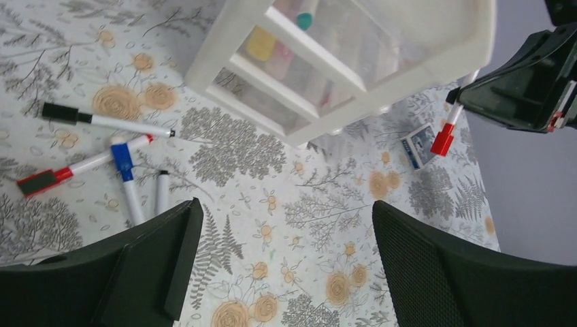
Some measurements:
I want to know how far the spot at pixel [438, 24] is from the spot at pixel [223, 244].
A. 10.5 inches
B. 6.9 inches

A.

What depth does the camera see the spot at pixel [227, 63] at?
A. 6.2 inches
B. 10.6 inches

B.

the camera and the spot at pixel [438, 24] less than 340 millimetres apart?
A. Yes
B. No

A.

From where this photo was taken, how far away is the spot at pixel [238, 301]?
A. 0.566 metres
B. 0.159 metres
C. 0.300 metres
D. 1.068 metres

C.

